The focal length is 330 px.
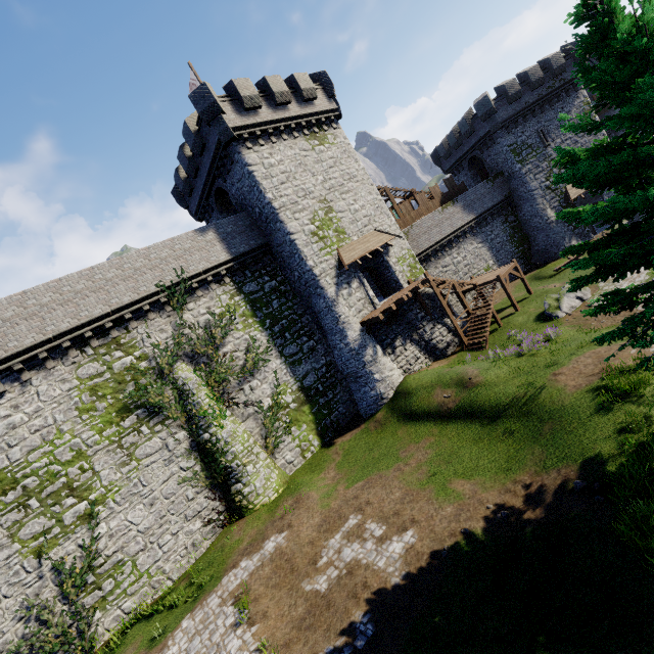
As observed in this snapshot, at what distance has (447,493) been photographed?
42.1ft

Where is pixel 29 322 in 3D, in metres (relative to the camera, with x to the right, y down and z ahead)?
(-14.11, -0.22, 15.48)

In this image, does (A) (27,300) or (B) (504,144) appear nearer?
(A) (27,300)

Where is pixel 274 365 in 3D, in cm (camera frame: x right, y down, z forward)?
(-349, 254, 2167)

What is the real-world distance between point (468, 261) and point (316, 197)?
56.7 ft

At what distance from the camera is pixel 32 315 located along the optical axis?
15594mm

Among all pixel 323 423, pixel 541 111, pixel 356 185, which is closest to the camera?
pixel 323 423

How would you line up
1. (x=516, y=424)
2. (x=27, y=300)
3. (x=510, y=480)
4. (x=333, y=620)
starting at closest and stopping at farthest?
(x=333, y=620) → (x=510, y=480) → (x=516, y=424) → (x=27, y=300)

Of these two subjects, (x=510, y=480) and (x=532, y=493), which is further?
(x=510, y=480)

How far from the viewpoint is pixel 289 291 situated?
23.5m

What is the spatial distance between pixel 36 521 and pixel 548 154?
46.2 m

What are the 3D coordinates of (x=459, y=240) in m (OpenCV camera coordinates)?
(12.77, -8.33, 31.55)

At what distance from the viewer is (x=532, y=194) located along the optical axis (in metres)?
32.0

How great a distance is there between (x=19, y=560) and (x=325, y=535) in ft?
43.0

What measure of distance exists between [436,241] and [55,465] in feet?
101

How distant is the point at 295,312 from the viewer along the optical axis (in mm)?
23359

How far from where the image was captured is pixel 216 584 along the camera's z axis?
14258 mm

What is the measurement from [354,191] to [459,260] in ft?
43.3

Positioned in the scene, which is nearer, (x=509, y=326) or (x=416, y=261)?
(x=509, y=326)

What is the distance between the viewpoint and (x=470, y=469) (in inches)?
529

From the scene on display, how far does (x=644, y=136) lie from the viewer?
20.8 feet

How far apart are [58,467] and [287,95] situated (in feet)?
83.3

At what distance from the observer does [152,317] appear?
60.6 ft
